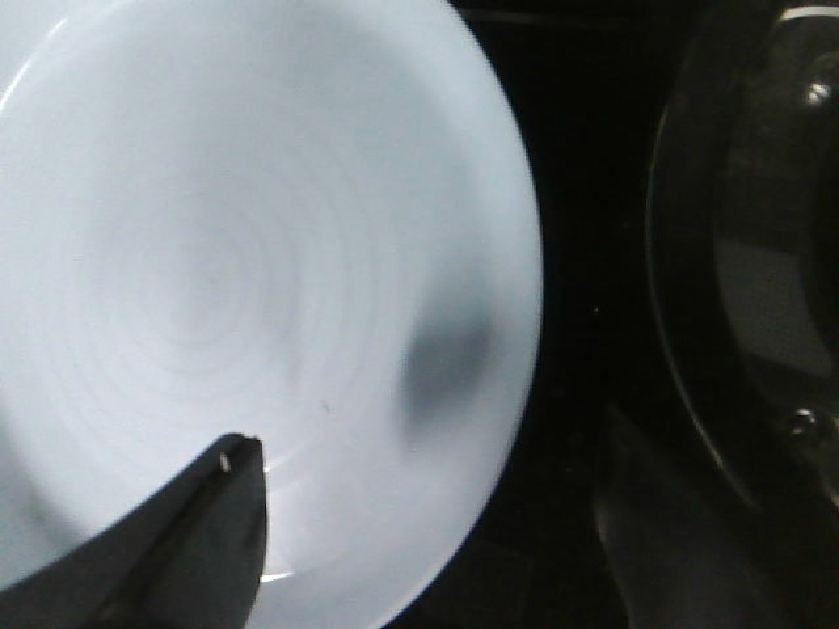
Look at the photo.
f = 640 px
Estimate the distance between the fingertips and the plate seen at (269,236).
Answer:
approximately 74 mm
